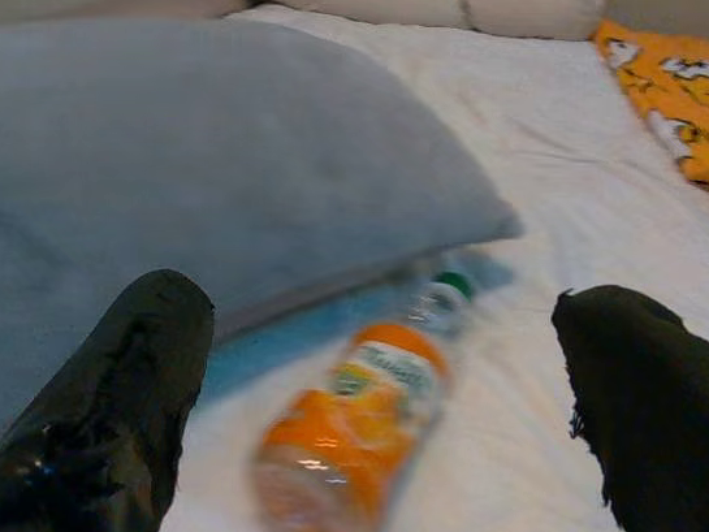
In the real scene, point (501, 475) and point (337, 93) are separated by 22 centimeters, point to point.
In the real scene, point (491, 122) and point (59, 176) are separated by 54 centimeters, point to point.
In the real scene, point (134, 89) and point (625, 171) are separated by 50 centimeters, point to point.
The camera is separated from point (501, 475) by 27 centimeters.
